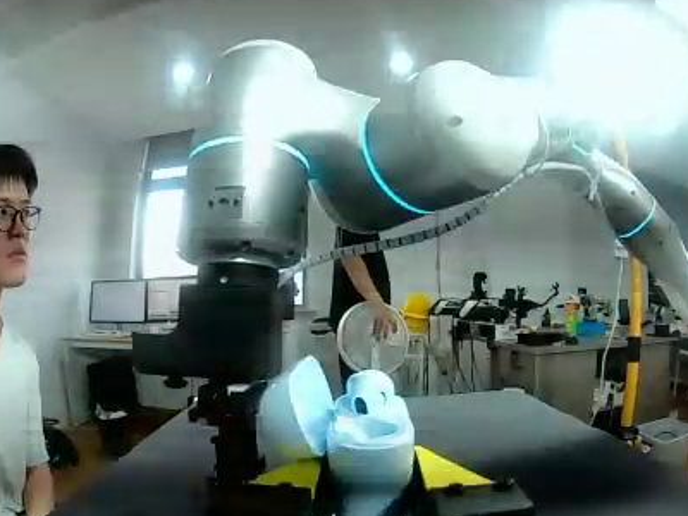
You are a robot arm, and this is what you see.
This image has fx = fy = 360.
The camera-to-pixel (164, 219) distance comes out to 2.93 m.
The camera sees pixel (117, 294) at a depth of 2.36 m.
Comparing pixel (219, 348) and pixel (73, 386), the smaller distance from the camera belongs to pixel (219, 348).
